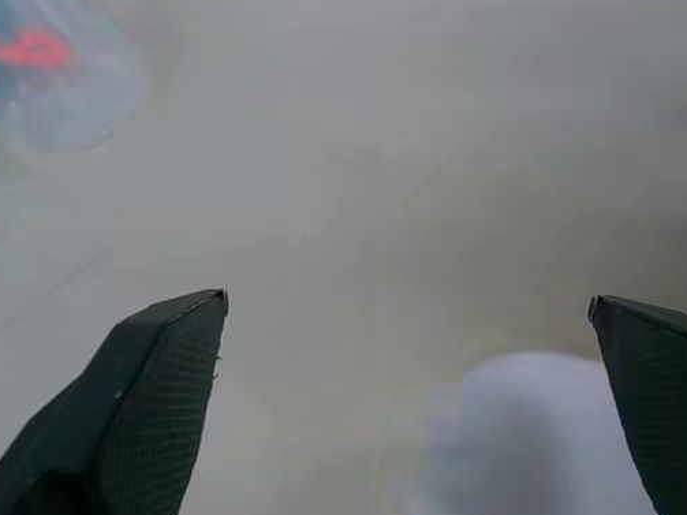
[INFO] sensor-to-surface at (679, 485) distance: 7 cm
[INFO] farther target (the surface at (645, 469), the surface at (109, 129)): The surface at (109, 129)
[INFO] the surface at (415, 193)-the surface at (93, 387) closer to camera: The surface at (93, 387)
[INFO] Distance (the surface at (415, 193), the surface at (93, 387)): 18 cm
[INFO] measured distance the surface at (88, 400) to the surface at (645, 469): 8 cm
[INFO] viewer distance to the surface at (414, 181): 23 cm
